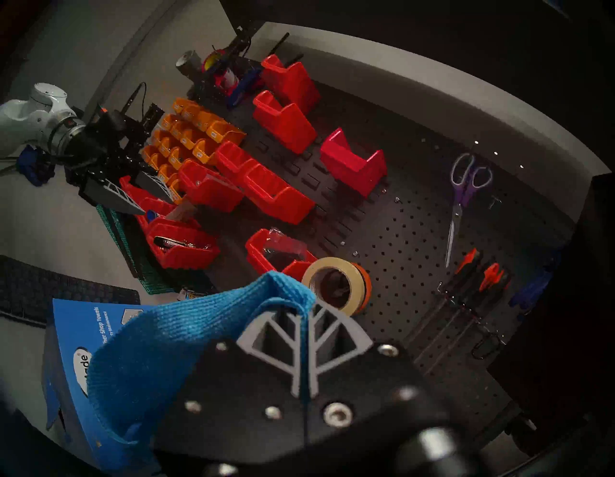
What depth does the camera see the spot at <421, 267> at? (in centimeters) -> Around 46.6 cm.
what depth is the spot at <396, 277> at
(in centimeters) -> Around 48.2 cm.
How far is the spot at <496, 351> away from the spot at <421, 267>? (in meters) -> Around 0.217 m.
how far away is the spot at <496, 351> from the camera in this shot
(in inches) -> Around 14.7 in.
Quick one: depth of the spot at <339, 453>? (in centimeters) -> Around 4.1 cm.
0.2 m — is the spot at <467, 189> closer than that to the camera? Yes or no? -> No.
